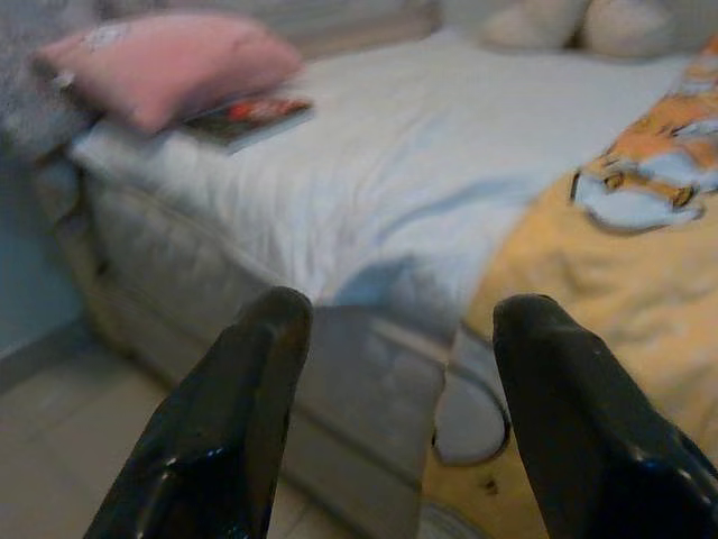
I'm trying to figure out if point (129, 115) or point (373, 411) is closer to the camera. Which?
Of point (129, 115) and point (373, 411), the camera is closer to point (373, 411).
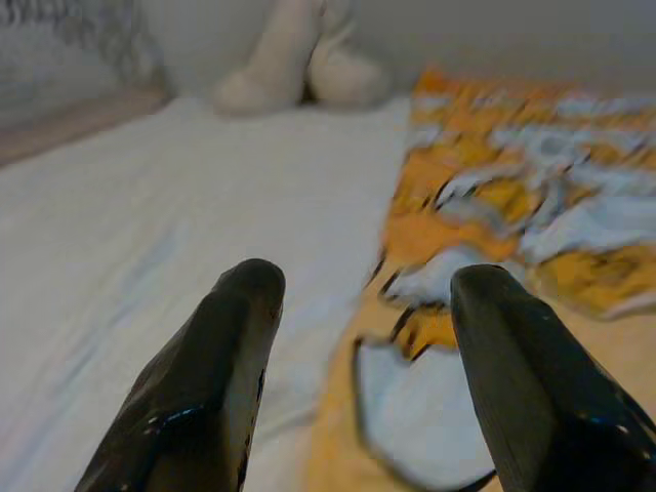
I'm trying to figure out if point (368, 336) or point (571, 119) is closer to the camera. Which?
Of point (368, 336) and point (571, 119), the camera is closer to point (368, 336).
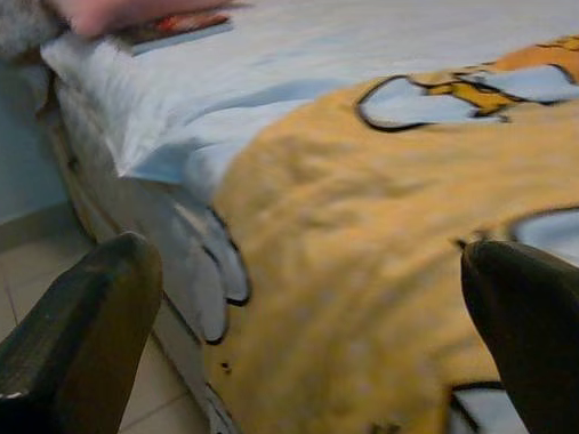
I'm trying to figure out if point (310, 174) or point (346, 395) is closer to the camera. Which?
Of point (310, 174) and point (346, 395), the camera is closer to point (346, 395).
